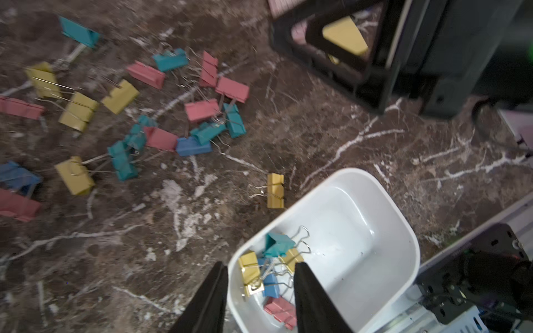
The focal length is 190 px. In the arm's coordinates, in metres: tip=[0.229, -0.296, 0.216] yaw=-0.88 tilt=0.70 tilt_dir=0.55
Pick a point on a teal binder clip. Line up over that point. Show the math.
Teal binder clip: pixel (280, 243)
Where the gripper would land: (246, 230)
Gap right in the image: about 0.043 m
Gap up in the image: about -0.012 m
Image right, in the arm's axes = (cos(yaw), sin(yaw)) = (cos(-0.88), sin(-0.88)) = (0.637, -0.771)
Image up, in the arm's axes = (-sin(yaw), cos(yaw)) = (0.771, 0.637)
Move = gap right * image right + gap up * image up = 0.043 * (0.637, -0.771) + (-0.012) * (0.771, 0.637) = (0.018, -0.041) m
Goal = tip + move = (0.229, -0.296) + (0.018, -0.041) = (0.247, -0.337) m
Length of the move = sqrt(0.018^2 + (-0.041)^2) = 0.045 m
Lined up before moving (within 0.02 m)? 0.045 >= 0.02, so no
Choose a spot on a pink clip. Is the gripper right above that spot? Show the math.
Pink clip: pixel (145, 73)
Where the gripper would land: (246, 230)
Gap right in the image: about -0.170 m
Gap up in the image: about 0.237 m
Image right, in the arm's axes = (cos(yaw), sin(yaw)) = (cos(-0.88), sin(-0.88)) = (0.637, -0.771)
Image up, in the arm's axes = (-sin(yaw), cos(yaw)) = (0.771, 0.637)
Move = gap right * image right + gap up * image up = -0.170 * (0.637, -0.771) + 0.237 * (0.771, 0.637) = (0.074, 0.282) m
Goal = tip + move = (0.229, -0.296) + (0.074, 0.282) = (0.303, -0.014) m
Length of the move = sqrt(0.074^2 + 0.282^2) = 0.292 m
Lined up (within 0.02 m)? 0.292 >= 0.02, so no
